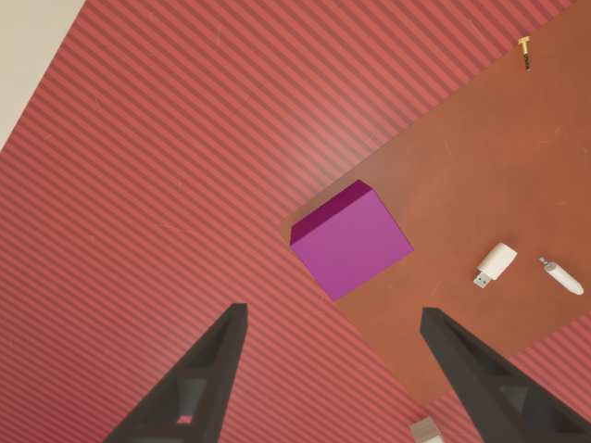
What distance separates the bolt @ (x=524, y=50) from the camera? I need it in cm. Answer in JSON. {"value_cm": 23.7}
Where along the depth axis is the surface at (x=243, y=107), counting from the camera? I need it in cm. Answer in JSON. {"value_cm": 25.5}
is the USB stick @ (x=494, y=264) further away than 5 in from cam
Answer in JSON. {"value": true}
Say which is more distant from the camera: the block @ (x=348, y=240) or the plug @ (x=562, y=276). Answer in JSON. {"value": "plug"}
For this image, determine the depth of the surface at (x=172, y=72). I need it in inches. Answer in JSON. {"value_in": 9.8}
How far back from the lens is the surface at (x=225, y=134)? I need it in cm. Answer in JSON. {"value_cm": 26.1}
